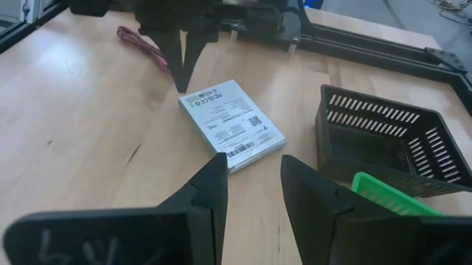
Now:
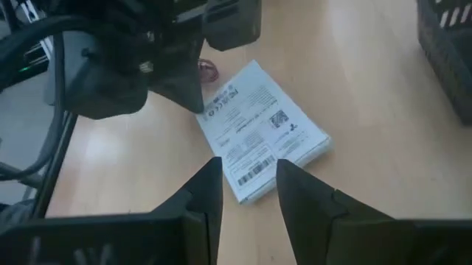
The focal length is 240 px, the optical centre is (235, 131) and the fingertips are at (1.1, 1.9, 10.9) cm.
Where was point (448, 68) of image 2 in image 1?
[322, 142]
